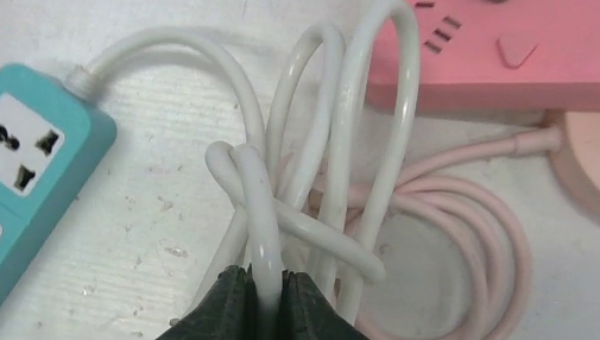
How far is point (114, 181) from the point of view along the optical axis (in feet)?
0.820

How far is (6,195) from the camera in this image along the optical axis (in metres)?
0.218

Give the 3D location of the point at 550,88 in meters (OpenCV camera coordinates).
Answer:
(0.099, -0.032, 0.211)

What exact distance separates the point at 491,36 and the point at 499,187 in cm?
7.8

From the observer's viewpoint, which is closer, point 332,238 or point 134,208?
point 332,238

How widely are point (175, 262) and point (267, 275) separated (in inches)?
5.43

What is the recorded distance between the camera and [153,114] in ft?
0.825

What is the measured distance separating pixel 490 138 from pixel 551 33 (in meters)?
0.061

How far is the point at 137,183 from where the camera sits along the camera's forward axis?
0.822ft

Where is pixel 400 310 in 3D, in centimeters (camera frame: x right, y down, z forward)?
(5.0, 7.0, 25.4)

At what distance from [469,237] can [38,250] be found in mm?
213

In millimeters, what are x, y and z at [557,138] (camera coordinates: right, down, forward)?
(117, -14, 240)

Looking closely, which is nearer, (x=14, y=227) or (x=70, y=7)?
(x=14, y=227)

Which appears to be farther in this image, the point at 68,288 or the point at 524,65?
the point at 68,288

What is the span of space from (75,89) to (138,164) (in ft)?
0.150

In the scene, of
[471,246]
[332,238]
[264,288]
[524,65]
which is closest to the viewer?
[264,288]

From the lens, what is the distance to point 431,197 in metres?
0.251

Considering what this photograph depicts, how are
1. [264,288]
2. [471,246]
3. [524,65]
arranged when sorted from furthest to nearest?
[471,246]
[524,65]
[264,288]

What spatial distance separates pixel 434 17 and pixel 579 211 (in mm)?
123

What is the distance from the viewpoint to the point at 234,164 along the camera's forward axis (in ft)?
0.475

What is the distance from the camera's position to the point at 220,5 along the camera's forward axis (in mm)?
254

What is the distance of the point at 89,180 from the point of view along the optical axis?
249mm

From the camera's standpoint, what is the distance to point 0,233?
0.217 metres
